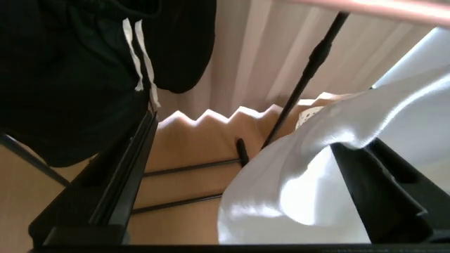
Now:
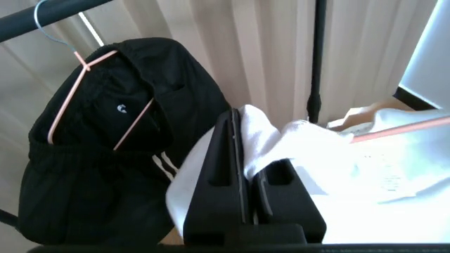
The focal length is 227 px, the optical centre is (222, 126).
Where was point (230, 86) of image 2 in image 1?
[229, 9]
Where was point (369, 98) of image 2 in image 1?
[344, 87]
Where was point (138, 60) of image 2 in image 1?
out of view
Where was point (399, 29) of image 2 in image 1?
[404, 28]
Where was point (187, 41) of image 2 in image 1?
out of view
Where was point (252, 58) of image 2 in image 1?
out of view
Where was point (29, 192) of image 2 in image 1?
out of view
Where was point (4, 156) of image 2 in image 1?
out of view
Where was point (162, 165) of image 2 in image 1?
[131, 41]
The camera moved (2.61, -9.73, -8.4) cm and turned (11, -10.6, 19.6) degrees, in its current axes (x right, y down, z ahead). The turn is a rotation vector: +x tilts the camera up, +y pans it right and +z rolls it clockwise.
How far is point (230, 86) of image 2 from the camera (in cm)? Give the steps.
Match in image 1: (229, 9)
Lens distortion: small
With the camera's turn undone = (229, 9) rotated by (-11, 10.6, -19.6) degrees = (239, 56)
Shift in y = 56 − 86 = -30 px
Pixels from centre = 56 − 126 = -70 px
Depth = (focal length × move down − pixels from centre × move ahead) / shift = (227 × (-9.73) − (-70) × (-8.4)) / (-30) = (-2208.71 − 588) / (-30) = -2796.71 / (-30) = 93.2 cm
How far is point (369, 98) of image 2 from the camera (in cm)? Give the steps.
Match in image 1: (344, 87)
Lens distortion: small
With the camera's turn undone = (344, 87) rotated by (-11, 10.6, -19.6) degrees = (383, 79)
Shift in y = 79 − 98 = -19 px
Pixels from centre = 79 − 126 = -47 px
Depth = (focal length × move down − pixels from centre × move ahead) / shift = (227 × (-9.73) − (-47) × (-8.4)) / (-19) = (-2208.71 − 394.8) / (-19) = -2603.51 / (-19) = 137.0 cm
